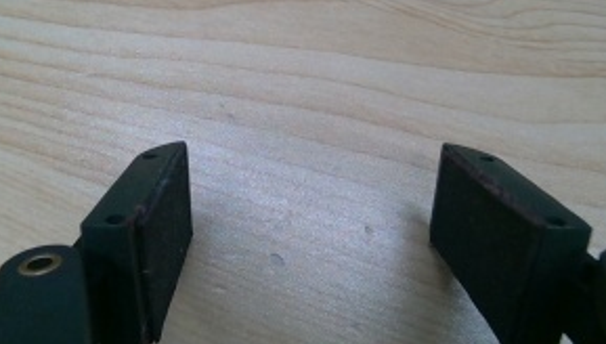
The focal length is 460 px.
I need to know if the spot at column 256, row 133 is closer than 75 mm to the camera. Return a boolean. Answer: False
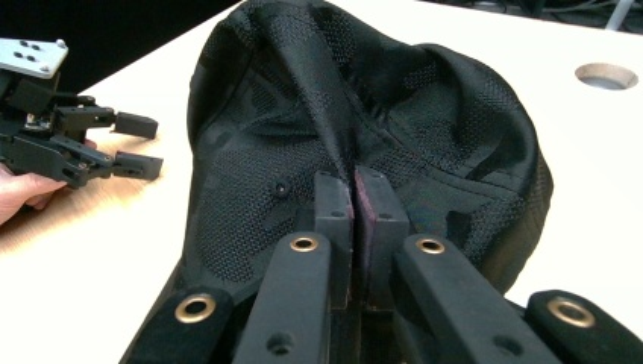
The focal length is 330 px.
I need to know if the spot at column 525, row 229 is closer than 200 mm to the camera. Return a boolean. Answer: True
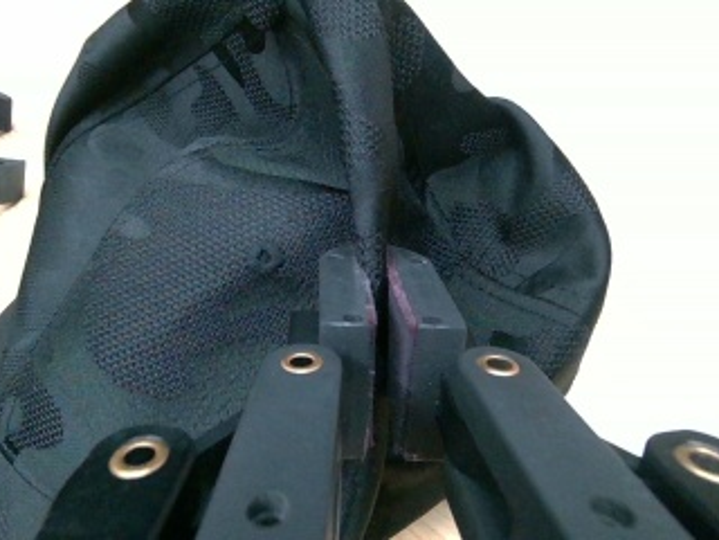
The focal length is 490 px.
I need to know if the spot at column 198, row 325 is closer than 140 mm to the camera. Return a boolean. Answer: True
